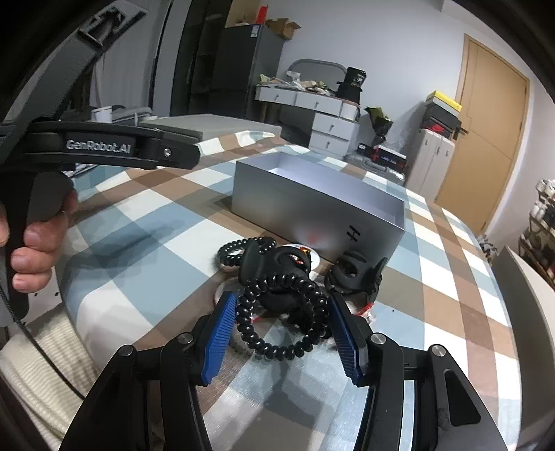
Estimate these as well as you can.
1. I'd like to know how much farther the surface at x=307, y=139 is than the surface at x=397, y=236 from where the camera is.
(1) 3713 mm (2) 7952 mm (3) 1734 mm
(3) 1734 mm
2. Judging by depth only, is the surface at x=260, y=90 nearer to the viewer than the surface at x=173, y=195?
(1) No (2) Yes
(1) No
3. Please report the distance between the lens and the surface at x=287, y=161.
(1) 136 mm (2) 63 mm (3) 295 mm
(3) 295 mm
